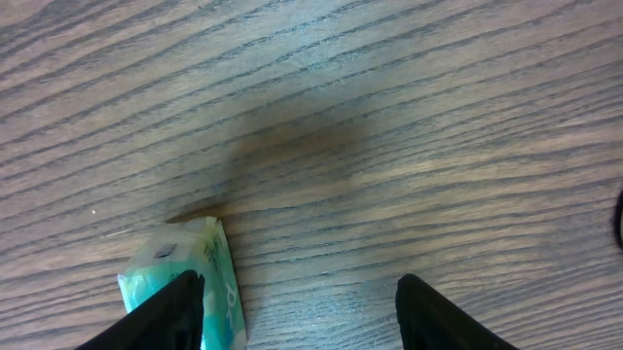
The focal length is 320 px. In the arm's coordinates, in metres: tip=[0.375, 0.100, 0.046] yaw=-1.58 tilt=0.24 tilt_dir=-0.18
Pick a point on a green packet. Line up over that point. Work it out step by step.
Green packet: at (185, 247)
Going straight down, the gripper lands at: (304, 227)
Gap right in the image ≈ -0.044 m
Gap up in the image ≈ 0.005 m (measured parallel to the ground, though from here the point appears below the landing spot)
Image right, in the arm's axes = (cos(yaw), sin(yaw)) = (cos(-1.58), sin(-1.58)) = (-0.009, -1.000)
Image up, in the arm's axes = (-sin(yaw), cos(yaw)) = (1.000, -0.009)
Move = gap right × image right + gap up × image up = -0.044 × (-0.009, -1.000) + 0.005 × (1.000, -0.009) = (0.005, 0.044) m
New position = tip + move = (0.375, 0.100) + (0.005, 0.044) = (0.380, 0.144) m
Length of the move = √(0.005² + 0.044²) = 0.044 m
Already lined up (within 0.02 m)? 0.044 ≥ 0.02, so no
